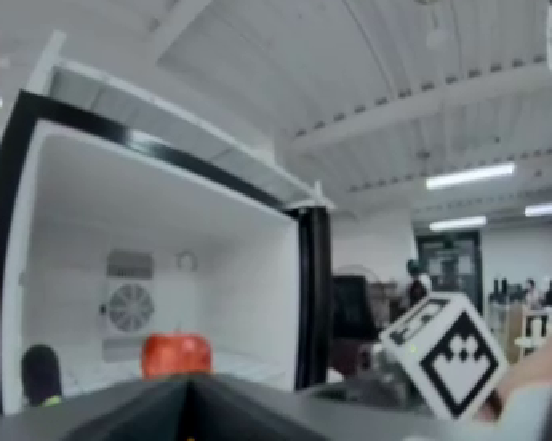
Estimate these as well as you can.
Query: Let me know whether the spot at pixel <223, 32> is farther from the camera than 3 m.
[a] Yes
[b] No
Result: [b]
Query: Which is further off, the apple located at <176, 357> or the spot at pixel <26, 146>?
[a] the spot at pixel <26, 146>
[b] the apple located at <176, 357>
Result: [b]
